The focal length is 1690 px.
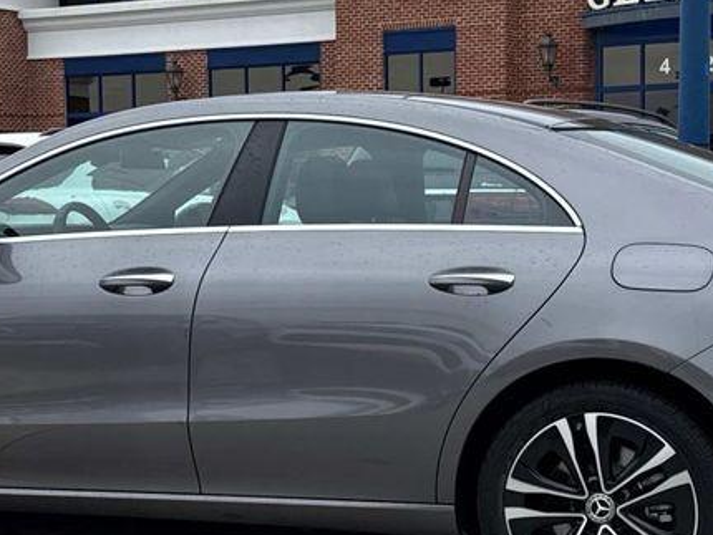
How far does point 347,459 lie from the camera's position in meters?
5.01

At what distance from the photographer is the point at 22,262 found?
5.47 metres

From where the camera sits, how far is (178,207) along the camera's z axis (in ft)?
17.7

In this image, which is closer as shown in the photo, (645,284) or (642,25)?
(645,284)

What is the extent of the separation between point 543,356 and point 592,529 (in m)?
0.50

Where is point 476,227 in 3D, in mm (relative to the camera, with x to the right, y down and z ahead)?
(354, -117, 5018)

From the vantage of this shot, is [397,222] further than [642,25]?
No

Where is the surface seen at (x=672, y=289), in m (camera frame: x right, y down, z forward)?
(0.87, 0.06, 4.73)

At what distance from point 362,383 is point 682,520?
100 cm

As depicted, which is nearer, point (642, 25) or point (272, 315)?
point (272, 315)

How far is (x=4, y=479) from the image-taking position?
5421 millimetres

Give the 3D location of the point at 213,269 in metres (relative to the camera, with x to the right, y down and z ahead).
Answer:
(-0.44, 0.01, 5.22)

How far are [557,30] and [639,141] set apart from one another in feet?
81.8

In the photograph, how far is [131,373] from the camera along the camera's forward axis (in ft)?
17.2

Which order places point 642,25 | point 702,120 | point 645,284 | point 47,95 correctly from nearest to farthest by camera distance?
1. point 645,284
2. point 702,120
3. point 642,25
4. point 47,95

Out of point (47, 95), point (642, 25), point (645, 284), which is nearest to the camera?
point (645, 284)

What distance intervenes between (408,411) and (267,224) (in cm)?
78

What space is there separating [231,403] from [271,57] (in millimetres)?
29094

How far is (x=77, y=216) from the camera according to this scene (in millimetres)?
5589

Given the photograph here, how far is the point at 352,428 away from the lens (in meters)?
4.99

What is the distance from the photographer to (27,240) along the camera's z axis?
5.51m

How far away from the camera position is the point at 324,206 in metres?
5.24

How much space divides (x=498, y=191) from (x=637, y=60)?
24822 millimetres
